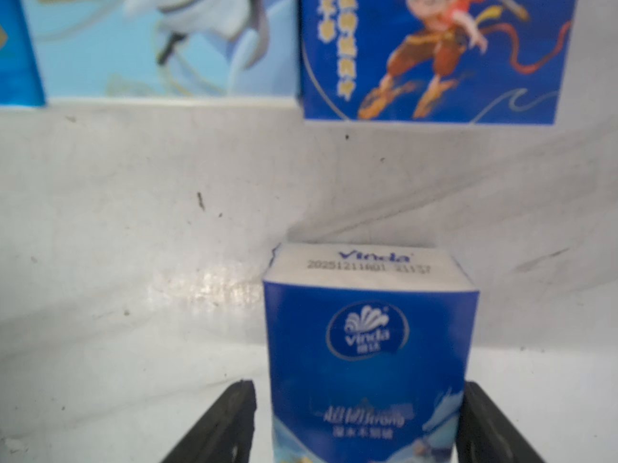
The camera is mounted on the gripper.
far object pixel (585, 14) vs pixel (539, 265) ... pixel (539, 265)
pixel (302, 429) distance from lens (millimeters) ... 85
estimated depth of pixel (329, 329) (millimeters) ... 76
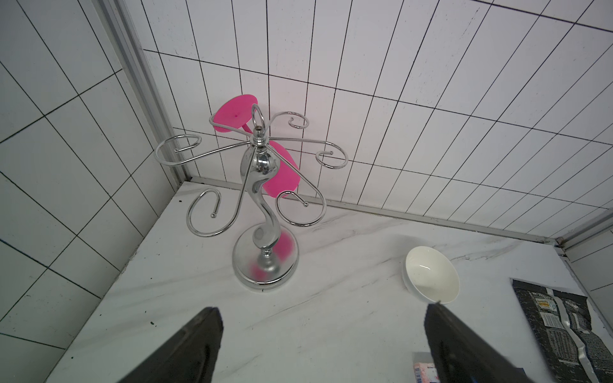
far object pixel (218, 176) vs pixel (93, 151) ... pixel (218, 176)
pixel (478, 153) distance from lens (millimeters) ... 503
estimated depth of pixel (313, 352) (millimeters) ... 392
